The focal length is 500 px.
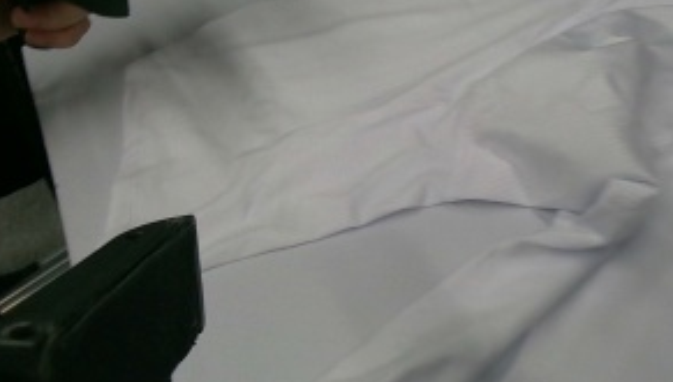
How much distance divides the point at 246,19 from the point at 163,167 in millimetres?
133

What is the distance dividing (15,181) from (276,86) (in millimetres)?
1188

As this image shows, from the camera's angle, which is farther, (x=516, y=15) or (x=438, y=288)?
(x=516, y=15)

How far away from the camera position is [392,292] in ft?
0.666

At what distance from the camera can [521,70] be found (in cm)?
22.0

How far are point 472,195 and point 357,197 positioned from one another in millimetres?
54

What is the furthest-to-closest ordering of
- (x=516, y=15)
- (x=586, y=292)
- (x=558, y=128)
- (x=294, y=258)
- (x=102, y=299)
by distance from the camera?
1. (x=516, y=15)
2. (x=294, y=258)
3. (x=558, y=128)
4. (x=586, y=292)
5. (x=102, y=299)

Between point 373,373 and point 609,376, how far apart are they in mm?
82

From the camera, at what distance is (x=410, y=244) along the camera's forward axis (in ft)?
0.697

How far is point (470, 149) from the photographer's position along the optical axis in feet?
0.753

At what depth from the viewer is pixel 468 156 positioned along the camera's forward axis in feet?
0.747

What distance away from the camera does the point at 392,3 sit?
0.321 metres

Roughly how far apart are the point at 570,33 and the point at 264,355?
0.204 m

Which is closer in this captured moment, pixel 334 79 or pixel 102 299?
pixel 102 299

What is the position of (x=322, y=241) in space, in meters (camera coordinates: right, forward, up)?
(-0.006, 0.230, -0.023)

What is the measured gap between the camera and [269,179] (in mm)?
265

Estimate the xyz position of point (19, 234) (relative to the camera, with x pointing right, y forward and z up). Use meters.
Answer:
(-0.827, 1.421, -0.116)

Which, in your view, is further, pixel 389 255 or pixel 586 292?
pixel 389 255

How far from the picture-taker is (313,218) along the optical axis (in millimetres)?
240

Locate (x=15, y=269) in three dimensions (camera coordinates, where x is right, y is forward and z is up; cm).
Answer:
(-79.1, 134.1, -19.6)

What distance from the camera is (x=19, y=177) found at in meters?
1.250

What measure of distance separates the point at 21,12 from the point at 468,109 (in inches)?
10.53

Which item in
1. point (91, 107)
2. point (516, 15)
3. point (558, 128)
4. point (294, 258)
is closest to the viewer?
point (558, 128)
